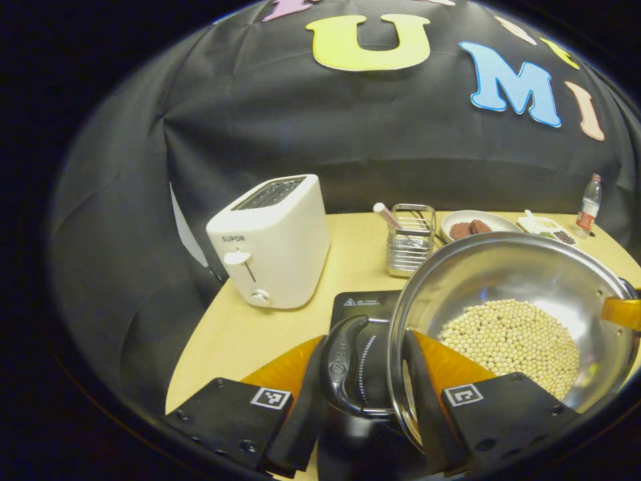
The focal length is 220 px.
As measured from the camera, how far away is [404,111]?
0.40 metres

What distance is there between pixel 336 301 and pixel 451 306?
0.14 meters

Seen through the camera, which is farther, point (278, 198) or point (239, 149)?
point (239, 149)

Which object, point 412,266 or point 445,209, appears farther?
point 445,209

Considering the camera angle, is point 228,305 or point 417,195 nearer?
point 228,305

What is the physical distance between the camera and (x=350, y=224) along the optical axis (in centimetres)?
54.0

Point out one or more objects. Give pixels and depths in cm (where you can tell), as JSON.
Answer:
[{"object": "wire basket", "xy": [408, 240]}, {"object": "induction cooktop", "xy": [363, 307], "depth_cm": 24.2}, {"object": "white toaster", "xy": [273, 244], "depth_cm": 24.8}]

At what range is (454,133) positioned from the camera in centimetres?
40.0

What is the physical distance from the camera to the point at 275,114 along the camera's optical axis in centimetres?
45.3

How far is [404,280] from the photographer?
0.34m

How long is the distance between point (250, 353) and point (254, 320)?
6.7 cm

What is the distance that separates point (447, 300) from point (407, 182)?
0.43 m

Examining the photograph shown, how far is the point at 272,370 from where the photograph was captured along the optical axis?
9.1 centimetres

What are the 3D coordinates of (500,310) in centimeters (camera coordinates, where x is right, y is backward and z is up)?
(18.9, -15.6, -8.8)

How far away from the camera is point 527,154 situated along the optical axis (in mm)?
343

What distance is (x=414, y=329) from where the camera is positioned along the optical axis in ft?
0.48

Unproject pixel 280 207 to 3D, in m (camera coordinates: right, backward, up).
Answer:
(-0.050, -0.259, 0.046)

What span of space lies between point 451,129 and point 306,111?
36.9 cm
